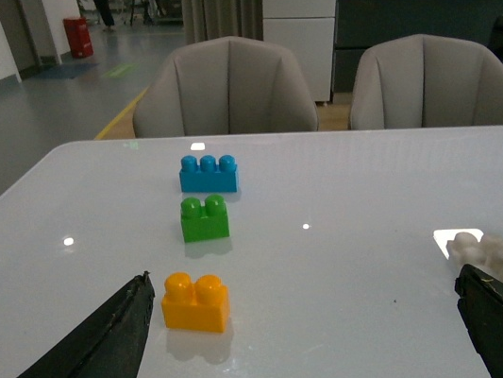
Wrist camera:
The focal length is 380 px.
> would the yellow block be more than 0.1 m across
no
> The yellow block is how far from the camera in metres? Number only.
0.38
